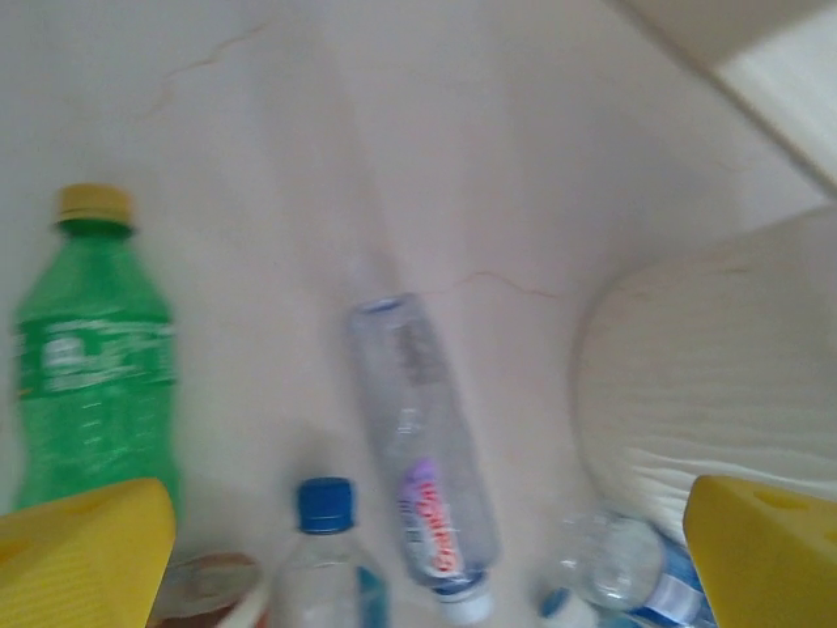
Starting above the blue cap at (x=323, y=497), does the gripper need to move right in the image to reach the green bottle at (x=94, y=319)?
No
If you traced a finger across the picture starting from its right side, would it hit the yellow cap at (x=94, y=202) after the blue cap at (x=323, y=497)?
Yes
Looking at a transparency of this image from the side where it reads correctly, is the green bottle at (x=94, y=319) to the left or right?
Left
